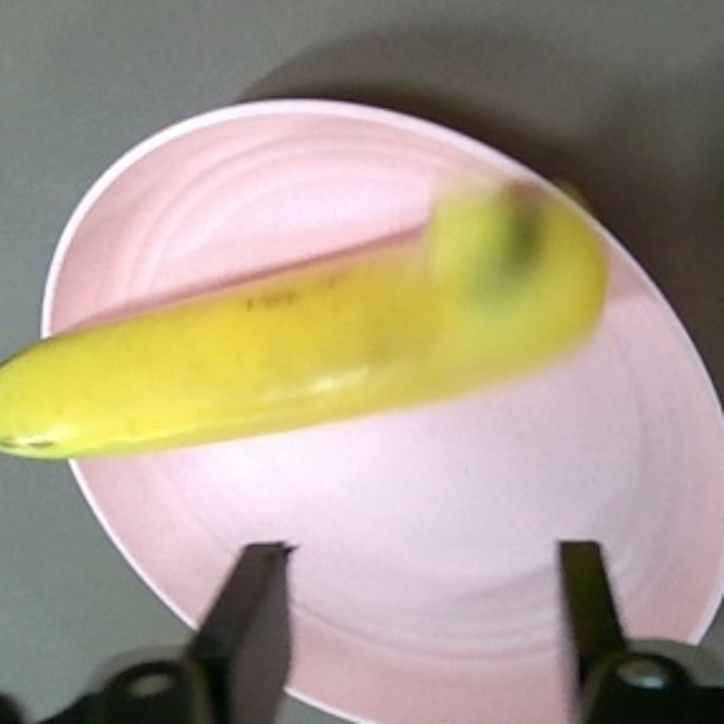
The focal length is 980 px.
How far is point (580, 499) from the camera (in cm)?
26.4
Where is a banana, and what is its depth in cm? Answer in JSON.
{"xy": [454, 307], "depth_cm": 20.4}
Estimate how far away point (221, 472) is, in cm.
29.9
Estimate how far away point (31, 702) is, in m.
0.403
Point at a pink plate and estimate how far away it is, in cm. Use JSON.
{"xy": [424, 515], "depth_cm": 28.5}
